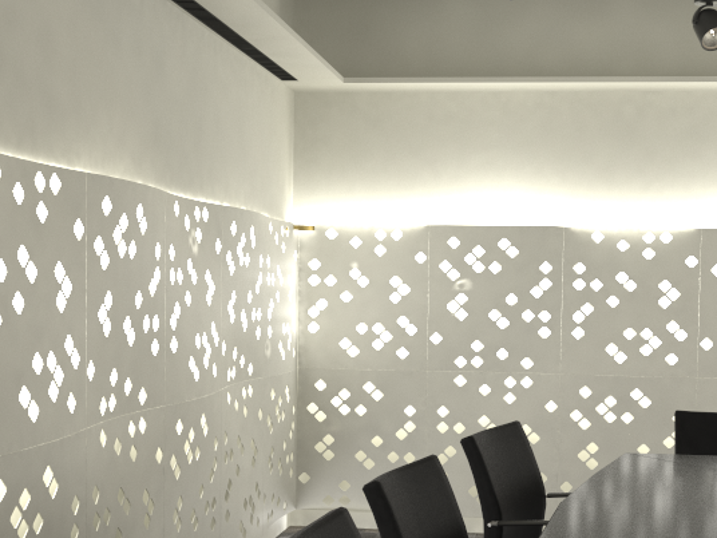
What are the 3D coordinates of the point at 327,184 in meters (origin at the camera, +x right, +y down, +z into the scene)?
(-0.14, -0.39, 5.54)

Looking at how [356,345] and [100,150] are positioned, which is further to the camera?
[356,345]

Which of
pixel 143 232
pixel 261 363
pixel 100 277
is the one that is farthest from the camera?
pixel 261 363

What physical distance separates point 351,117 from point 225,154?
1.16m

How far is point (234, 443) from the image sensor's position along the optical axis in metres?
4.43

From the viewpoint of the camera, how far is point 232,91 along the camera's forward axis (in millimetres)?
4576

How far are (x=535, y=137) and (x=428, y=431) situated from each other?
1.41 m

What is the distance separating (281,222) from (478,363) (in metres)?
1.10

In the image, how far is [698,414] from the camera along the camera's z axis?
3677 mm

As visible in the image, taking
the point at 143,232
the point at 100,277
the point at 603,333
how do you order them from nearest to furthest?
the point at 100,277 → the point at 143,232 → the point at 603,333

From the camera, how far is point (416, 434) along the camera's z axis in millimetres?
5305

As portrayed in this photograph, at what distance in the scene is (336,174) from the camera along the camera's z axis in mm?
5537

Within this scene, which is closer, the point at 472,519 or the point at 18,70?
the point at 18,70

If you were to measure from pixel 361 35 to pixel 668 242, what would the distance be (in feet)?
5.52

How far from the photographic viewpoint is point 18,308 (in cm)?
283

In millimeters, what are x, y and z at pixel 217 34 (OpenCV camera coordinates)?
(-499, -832, 4342)

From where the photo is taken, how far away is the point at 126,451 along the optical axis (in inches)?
133

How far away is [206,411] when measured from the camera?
401 centimetres

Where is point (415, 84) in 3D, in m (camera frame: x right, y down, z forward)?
(0.25, -0.81, 5.30)

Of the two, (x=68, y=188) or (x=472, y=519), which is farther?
(x=472, y=519)

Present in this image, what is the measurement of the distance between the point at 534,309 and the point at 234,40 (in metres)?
1.77

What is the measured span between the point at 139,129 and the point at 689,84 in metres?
2.58

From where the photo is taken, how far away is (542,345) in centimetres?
522
